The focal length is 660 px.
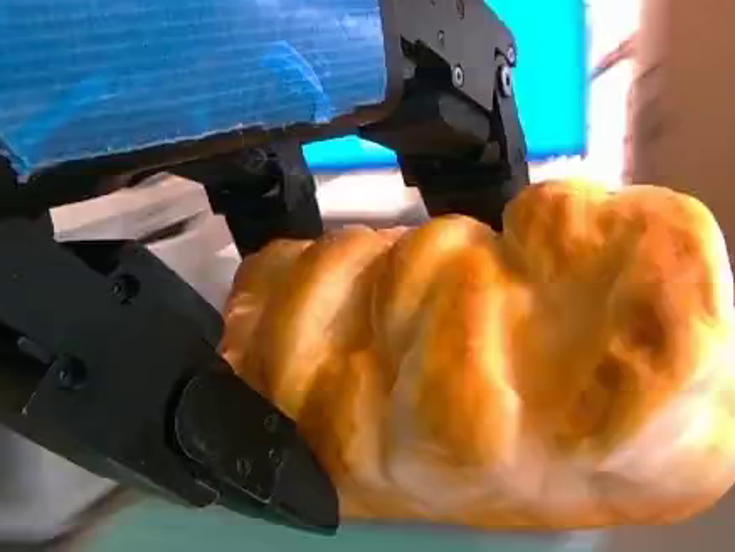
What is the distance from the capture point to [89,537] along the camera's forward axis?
0.397 m

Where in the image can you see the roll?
(513,366)

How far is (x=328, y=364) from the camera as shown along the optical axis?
11.7 centimetres

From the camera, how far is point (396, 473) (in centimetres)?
11.8

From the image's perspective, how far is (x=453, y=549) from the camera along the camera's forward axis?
39.4cm

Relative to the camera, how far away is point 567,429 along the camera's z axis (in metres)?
0.115

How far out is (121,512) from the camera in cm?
42.2

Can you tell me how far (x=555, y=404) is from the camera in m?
0.116

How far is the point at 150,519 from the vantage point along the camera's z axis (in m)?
0.417
